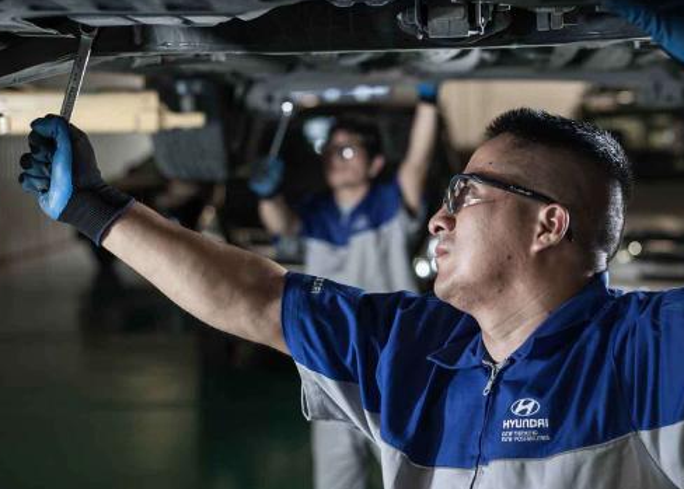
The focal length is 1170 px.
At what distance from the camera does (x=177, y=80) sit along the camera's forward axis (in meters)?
4.38

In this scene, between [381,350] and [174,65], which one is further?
[174,65]

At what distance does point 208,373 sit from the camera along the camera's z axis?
24.3 ft

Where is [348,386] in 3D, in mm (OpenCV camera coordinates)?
(11, 253, 2090)

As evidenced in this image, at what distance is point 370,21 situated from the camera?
7.19ft

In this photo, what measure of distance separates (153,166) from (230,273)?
380 inches

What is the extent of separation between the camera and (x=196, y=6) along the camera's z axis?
5.63 ft

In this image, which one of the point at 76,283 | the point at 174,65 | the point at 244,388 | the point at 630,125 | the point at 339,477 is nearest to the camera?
the point at 174,65

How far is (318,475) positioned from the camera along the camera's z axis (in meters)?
4.11

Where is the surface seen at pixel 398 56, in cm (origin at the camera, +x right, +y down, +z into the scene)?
(17, -56, 347)

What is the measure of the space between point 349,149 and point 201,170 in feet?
2.08

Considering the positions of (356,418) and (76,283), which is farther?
(76,283)

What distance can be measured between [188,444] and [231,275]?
3875mm

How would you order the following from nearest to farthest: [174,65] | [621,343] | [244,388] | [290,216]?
[621,343]
[174,65]
[290,216]
[244,388]

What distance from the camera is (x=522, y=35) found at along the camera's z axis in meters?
2.11

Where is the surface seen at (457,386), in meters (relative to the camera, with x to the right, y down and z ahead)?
(0.20, 0.24, 2.00)

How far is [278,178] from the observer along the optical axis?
4.98 metres

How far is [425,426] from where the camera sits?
2.00m

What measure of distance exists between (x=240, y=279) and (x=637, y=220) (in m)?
5.21

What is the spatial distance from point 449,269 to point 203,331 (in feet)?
20.9

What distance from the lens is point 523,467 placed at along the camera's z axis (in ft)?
6.06

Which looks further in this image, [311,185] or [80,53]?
[311,185]

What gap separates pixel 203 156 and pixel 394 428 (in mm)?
2942
